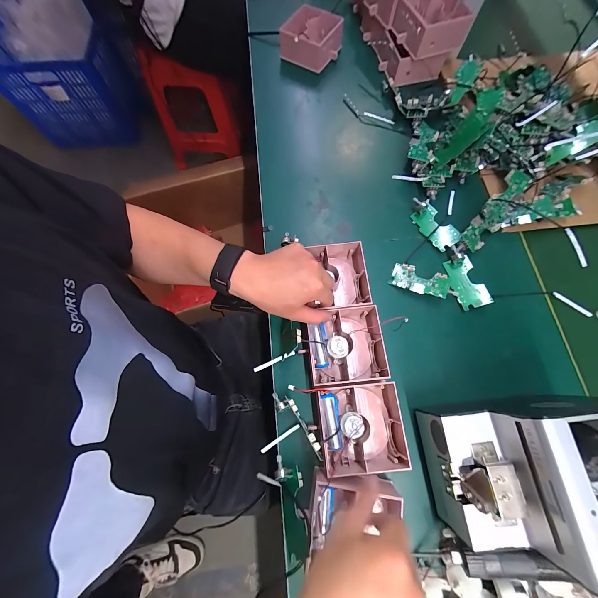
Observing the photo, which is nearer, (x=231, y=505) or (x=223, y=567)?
(x=231, y=505)

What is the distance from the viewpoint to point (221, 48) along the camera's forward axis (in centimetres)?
79.9

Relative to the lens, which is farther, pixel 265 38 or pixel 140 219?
pixel 265 38

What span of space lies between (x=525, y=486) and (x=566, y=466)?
66 mm

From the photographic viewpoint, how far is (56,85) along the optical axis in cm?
113.7

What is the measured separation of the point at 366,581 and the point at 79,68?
1786mm

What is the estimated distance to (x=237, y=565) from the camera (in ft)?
2.96

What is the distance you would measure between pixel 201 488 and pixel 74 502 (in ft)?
1.09

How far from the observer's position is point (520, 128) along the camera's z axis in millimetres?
432

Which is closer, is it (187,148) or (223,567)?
(223,567)

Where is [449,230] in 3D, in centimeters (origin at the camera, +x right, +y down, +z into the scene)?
(24.8, -11.3, 43.2)

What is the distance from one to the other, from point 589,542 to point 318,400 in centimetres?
25.5

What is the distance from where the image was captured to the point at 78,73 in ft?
3.66

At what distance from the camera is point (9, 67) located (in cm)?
109.8

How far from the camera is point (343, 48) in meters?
0.59

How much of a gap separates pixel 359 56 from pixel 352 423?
757 millimetres

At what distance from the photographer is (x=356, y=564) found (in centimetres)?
19.7

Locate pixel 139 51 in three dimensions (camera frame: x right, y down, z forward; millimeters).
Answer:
(-585, -908, 959)

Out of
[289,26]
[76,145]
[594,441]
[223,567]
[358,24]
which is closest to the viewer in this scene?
[594,441]

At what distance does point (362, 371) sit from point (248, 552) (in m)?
0.95

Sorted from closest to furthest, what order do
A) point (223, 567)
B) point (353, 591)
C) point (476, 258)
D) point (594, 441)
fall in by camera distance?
1. point (353, 591)
2. point (594, 441)
3. point (476, 258)
4. point (223, 567)

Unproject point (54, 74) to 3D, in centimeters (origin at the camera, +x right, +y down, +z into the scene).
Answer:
(-103.8, -95.0, 111.0)

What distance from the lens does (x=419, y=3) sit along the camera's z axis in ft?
1.60
